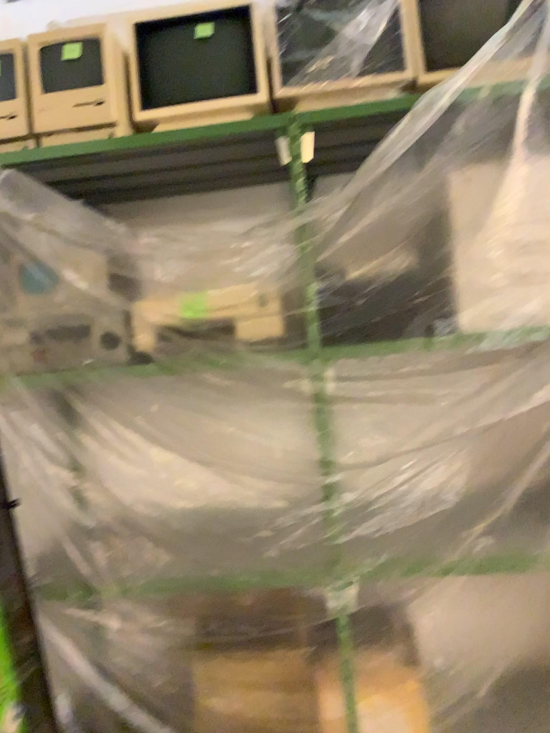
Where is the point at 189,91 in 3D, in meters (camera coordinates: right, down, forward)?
(-0.26, -0.82, 1.87)

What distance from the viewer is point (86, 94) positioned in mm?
1770

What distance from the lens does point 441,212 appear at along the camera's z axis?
1663mm

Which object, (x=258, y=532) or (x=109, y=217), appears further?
(x=109, y=217)

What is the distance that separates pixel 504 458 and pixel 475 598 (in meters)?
0.39

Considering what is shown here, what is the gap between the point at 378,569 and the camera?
5.71 feet

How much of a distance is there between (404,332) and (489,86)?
27.9 inches

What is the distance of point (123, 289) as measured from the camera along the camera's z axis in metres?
1.81

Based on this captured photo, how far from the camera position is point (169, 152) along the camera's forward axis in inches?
85.5

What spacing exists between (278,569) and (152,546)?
1.30 feet

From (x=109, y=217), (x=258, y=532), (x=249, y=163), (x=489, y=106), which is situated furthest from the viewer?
(x=249, y=163)

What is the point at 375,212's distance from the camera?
5.35ft

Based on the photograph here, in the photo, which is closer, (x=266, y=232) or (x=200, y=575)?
(x=266, y=232)

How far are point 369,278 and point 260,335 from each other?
1.24 feet

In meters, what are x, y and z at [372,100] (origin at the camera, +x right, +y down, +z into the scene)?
(0.29, -0.75, 1.77)

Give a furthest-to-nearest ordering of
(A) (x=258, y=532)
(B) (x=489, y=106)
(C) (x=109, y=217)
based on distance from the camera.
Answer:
(C) (x=109, y=217)
(A) (x=258, y=532)
(B) (x=489, y=106)

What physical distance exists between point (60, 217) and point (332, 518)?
3.79 ft

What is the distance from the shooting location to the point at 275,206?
2350 mm

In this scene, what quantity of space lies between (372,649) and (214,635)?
457 mm

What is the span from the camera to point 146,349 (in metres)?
1.82

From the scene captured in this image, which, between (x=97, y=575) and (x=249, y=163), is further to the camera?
(x=249, y=163)

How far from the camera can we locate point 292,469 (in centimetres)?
173

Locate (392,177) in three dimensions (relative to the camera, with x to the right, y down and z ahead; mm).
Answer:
(316, -482, 1628)
